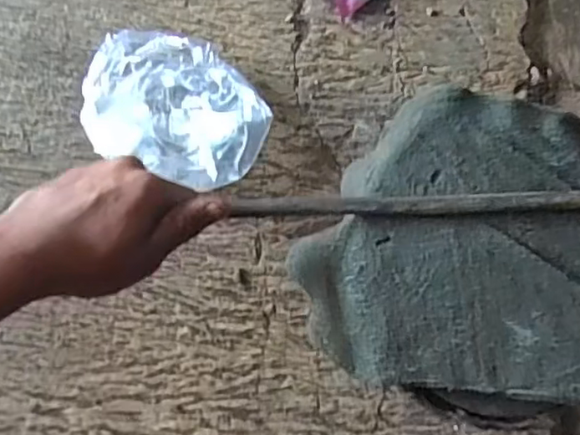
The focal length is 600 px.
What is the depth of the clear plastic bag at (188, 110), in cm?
60.5
